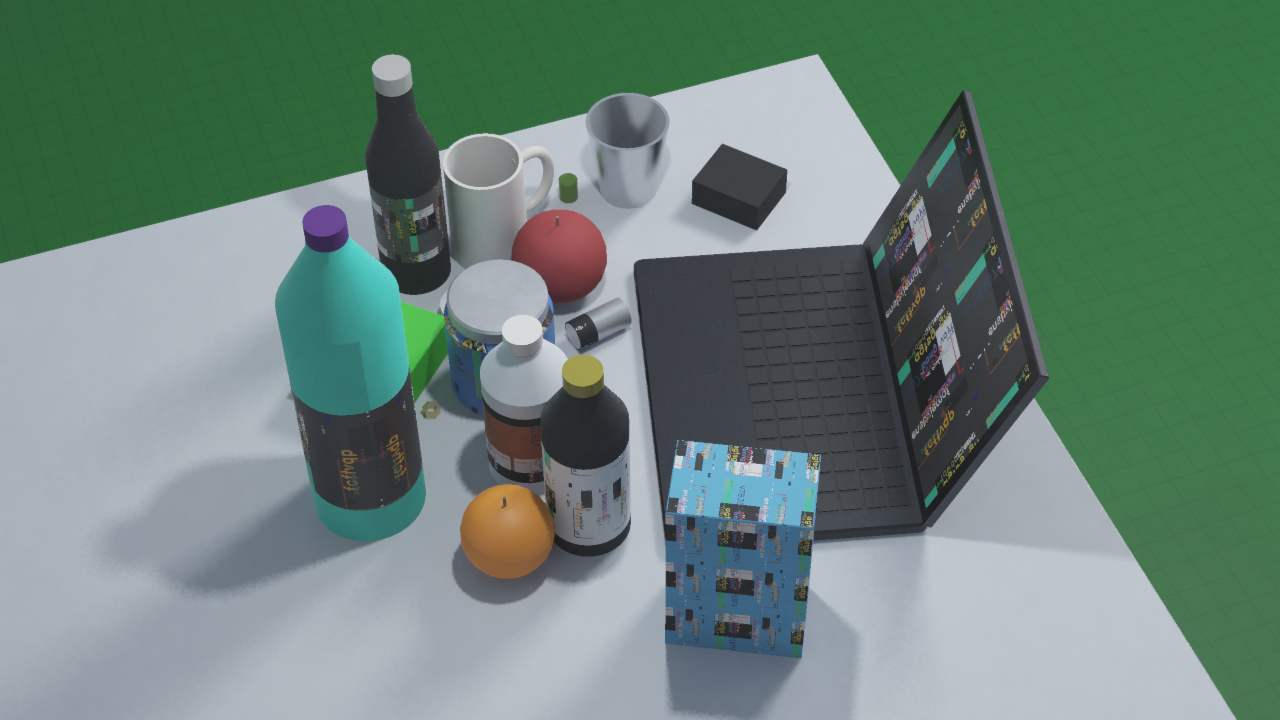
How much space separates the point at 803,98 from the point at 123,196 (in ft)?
4.811

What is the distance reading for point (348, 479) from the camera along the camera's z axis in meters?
1.637

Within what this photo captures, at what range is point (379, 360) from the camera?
1.550 metres

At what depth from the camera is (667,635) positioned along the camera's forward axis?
162.5 cm

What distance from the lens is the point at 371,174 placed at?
1.772 metres

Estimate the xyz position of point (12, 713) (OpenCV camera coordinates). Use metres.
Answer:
(-0.458, 0.258, 1.599)

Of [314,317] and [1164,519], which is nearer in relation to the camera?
[314,317]

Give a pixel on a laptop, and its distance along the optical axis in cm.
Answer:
[856,346], 180.7 cm

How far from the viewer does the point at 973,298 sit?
5.501ft

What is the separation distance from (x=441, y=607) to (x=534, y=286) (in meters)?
0.263

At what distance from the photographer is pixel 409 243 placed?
1.816 m

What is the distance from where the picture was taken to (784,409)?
5.784ft

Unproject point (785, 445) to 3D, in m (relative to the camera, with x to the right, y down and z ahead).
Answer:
(0.116, 0.068, 1.739)

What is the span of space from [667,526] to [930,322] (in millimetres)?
336

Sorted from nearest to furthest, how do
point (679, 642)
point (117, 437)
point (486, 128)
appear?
1. point (679, 642)
2. point (117, 437)
3. point (486, 128)

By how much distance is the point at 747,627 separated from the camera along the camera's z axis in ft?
5.258

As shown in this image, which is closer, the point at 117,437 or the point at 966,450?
the point at 966,450

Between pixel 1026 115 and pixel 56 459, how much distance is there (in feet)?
6.237
